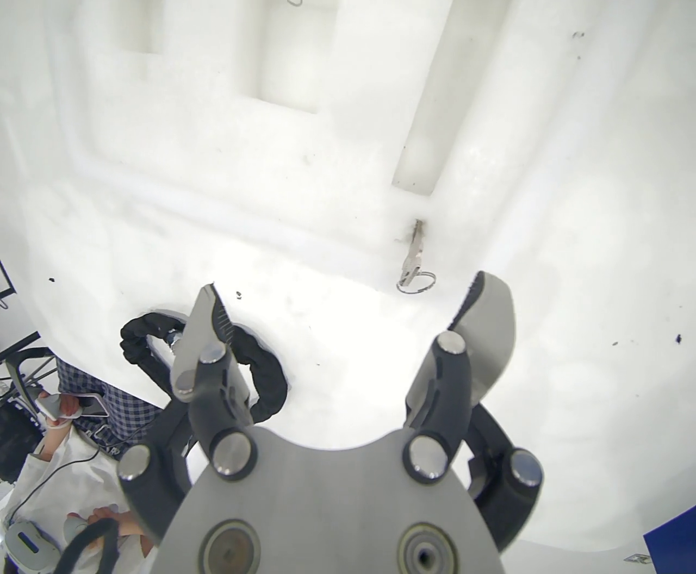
Quick one: depth of the key in millimeters? Roughly is fine. If it isn't there, say "skip".
140

From where the camera stands, is pixel [402, 375] or pixel [506, 248] closer?
pixel [506, 248]

how much farther is pixel [467, 191] compared to pixel [479, 297]
(in millimeters) Roughly is fine.
40

